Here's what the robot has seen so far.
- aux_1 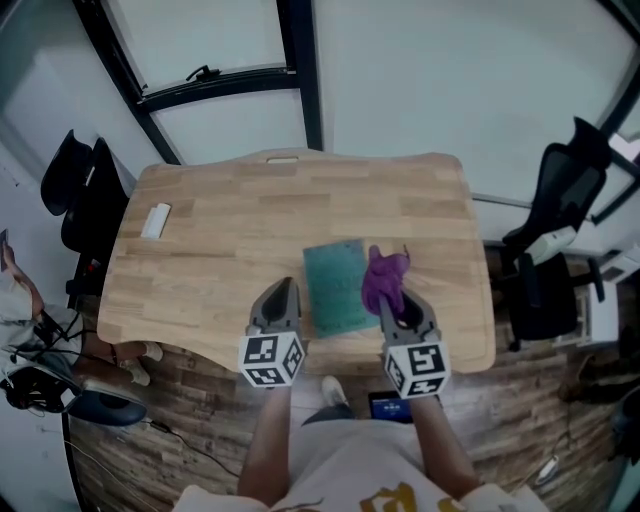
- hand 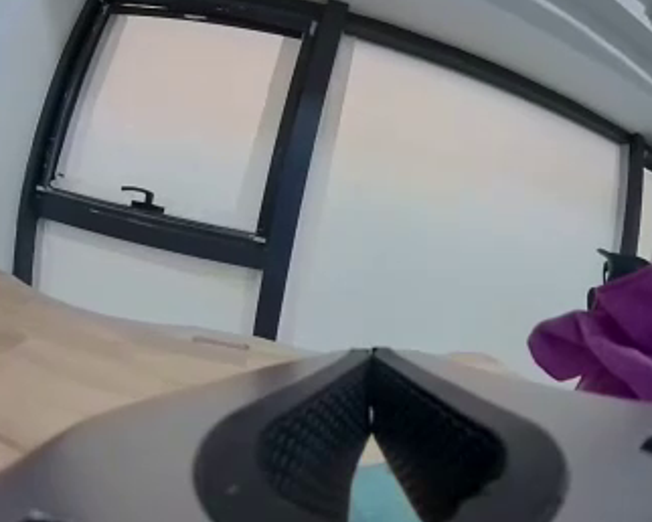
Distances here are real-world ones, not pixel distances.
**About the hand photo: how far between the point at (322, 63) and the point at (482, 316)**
Somewhere around 110.5 cm.

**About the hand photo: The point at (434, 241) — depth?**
105.8 cm, roughly.

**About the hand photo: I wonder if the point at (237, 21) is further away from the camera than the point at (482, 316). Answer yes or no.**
No

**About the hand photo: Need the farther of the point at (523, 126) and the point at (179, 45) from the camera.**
I'd go with the point at (523, 126).

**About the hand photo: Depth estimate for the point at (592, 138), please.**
Maybe 109.2 cm.

